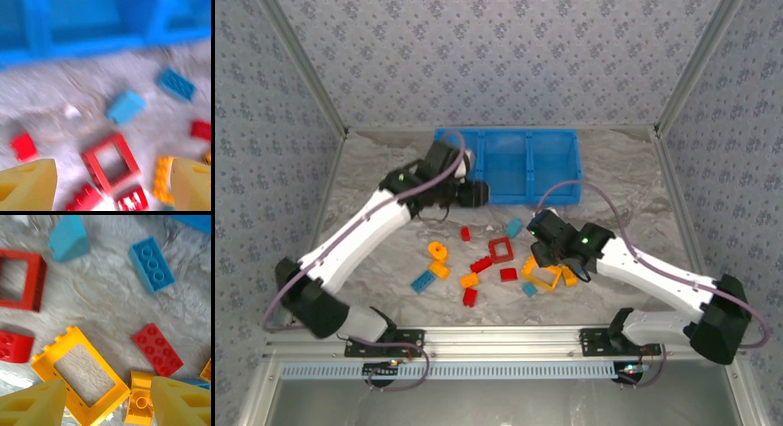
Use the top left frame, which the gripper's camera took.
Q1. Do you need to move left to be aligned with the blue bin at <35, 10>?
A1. Yes.

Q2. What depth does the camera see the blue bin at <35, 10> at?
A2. About 20.8cm.

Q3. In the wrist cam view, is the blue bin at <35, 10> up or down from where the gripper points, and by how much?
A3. Up 4.9cm.

